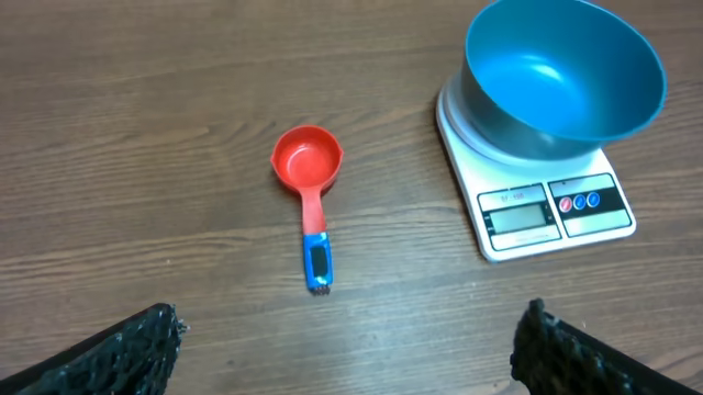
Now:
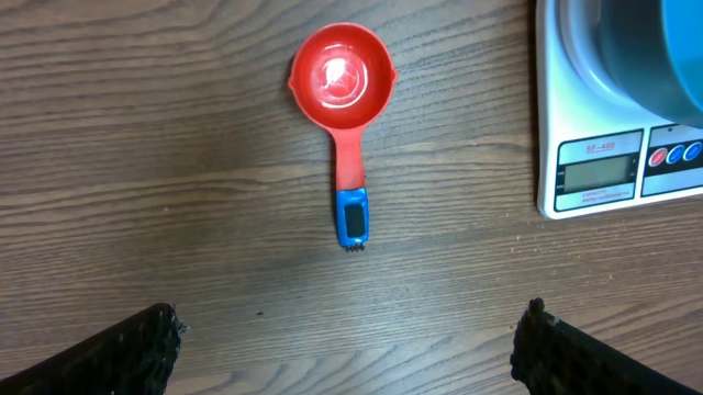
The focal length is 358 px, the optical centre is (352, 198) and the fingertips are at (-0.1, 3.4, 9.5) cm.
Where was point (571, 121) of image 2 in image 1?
[480, 179]
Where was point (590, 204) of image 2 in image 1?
[524, 244]
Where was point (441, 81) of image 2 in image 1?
[381, 168]
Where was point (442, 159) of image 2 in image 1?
[391, 219]
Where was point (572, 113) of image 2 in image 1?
[479, 173]
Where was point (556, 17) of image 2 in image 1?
[447, 120]
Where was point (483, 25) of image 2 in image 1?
[406, 136]
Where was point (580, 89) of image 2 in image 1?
[480, 159]
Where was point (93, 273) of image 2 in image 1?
[91, 318]
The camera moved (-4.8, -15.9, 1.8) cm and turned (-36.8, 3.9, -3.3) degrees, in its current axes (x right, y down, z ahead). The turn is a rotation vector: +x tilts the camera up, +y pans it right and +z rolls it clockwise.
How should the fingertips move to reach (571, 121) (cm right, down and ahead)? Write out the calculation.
In image 1: (480, 179)
Lens distortion: small
Corrected for the turn = (480, 179) rotated by (36.8, -3.9, 3.3) degrees = (493, -86)
Shift in y = -86 - 121 = -207 px
Pixels from centre = -86 - 198 = -284 px
Depth = (focal length · move down - pixels from centre · move ahead) / shift = (358 · (-15.9) - (-284) · 1.8) / (-207) = (-5692.2 - (-511.2)) / (-207) = -5181 / (-207) = 25.0 cm
Right of the camera ≈ 15.5 cm
Down from the camera ≈ -5.5 cm
Offset = (right, down, depth) - fingertips = (15.5, -5.5, 25.0) - (-0.1, 3.4, 9.5) = (15.6, -8.9, 15.5) cm
Between the fingers? no
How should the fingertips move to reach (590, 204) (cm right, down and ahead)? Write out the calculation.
In image 1: (524, 244)
Lens distortion: small
Corrected for the turn = (524, 244) rotated by (36.8, -3.9, 3.3) degrees = (518, 9)
Shift in y = 9 - 204 = -195 px
Pixels from centre = 9 - 198 = -189 px
Depth = (focal length · move down - pixels from centre · move ahead) / shift = (358 · (-15.9) - (-189) · 1.8) / (-195) = (-5692.2 - (-340.2)) / (-195) = -5352 / (-195) = 27.4 cm
Right of the camera ≈ 18.4 cm
Down from the camera ≈ 0.5 cm
Offset = (right, down, depth) - fingertips = (18.4, 0.5, 27.4) - (-0.1, 3.4, 9.5) = (18.5, -2.9, 17.9) cm
Between the fingers? no
